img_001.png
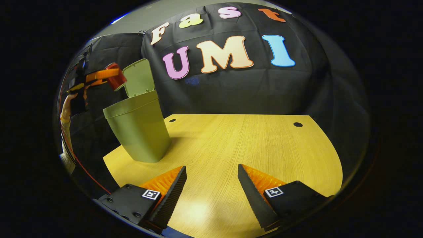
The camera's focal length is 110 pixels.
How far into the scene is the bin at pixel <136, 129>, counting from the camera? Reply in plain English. The scene depth at the bin at pixel <136, 129> is 305 millimeters.
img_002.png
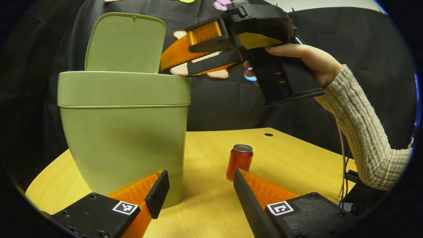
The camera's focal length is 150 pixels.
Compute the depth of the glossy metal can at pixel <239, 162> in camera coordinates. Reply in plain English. Seen from the camera, the glossy metal can at pixel <239, 162> lies at a depth of 340 millimeters.
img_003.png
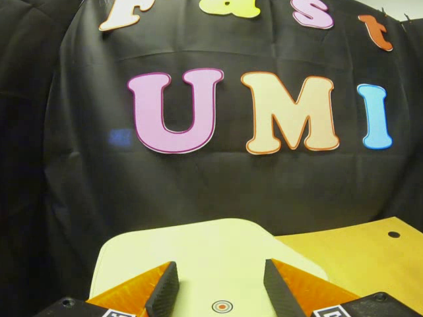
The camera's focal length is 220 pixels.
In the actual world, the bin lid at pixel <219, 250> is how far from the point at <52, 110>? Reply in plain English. A string stretched from the bin lid at pixel <219, 250> to the point at <52, 110> would measure 780 millimeters.
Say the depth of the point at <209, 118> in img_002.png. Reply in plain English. Measured from the camera, the point at <209, 118> in img_002.png is 810 millimeters away.
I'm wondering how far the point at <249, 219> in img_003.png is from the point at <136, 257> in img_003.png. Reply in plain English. The real-world distance between the point at <136, 257> in img_003.png and the point at <249, 219> in img_003.png is approximately 557 millimeters.
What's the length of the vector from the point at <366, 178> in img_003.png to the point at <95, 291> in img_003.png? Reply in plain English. Taking depth into account, the point at <366, 178> in img_003.png and the point at <95, 291> in img_003.png are 872 millimeters apart.
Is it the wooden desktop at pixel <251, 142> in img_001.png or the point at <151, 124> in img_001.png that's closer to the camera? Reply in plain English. Of the wooden desktop at pixel <251, 142> in img_001.png and the point at <151, 124> in img_001.png, nearest the camera position is the point at <151, 124> in img_001.png.
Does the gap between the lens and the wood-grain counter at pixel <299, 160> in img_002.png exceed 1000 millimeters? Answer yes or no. No.
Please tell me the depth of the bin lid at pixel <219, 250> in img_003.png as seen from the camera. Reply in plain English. The scene depth at the bin lid at pixel <219, 250> in img_003.png is 176 millimeters.
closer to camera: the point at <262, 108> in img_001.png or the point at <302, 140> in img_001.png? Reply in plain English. Of the point at <262, 108> in img_001.png and the point at <302, 140> in img_001.png, nearest the camera position is the point at <302, 140> in img_001.png.
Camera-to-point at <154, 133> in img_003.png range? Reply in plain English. The picture puts the point at <154, 133> in img_003.png at a depth of 622 millimeters.
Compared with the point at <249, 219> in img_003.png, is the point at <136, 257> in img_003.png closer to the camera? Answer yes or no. Yes.
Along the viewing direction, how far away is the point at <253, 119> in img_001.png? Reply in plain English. Measured from the camera, the point at <253, 119> in img_001.png is 611 millimeters away.
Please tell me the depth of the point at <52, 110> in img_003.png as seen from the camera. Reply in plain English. The range from the camera to the point at <52, 110> in img_003.png is 583 millimeters.
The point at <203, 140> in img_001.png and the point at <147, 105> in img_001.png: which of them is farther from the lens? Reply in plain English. From the camera's viewpoint, the farther of the point at <203, 140> in img_001.png and the point at <147, 105> in img_001.png is the point at <203, 140> in img_001.png.
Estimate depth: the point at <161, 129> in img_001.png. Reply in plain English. From the look of it, the point at <161, 129> in img_001.png is 437 millimeters from the camera.
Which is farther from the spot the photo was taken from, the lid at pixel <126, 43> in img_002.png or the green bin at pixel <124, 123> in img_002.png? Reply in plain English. Comparing how far the lid at pixel <126, 43> in img_002.png and the green bin at pixel <124, 123> in img_002.png are from the camera, the farther is the lid.
